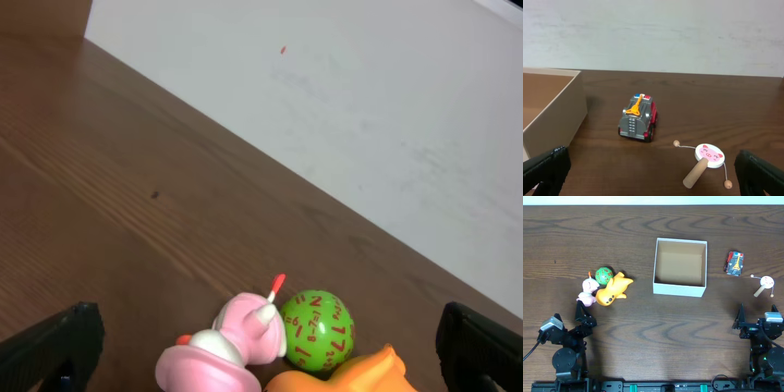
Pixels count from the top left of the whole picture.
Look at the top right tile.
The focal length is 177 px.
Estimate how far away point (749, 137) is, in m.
0.359
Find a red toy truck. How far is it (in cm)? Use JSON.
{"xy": [639, 118], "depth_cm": 29.2}
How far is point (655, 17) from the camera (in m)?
0.535
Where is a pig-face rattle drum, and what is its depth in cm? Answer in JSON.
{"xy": [704, 161], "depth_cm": 28.7}
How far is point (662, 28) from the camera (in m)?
0.554
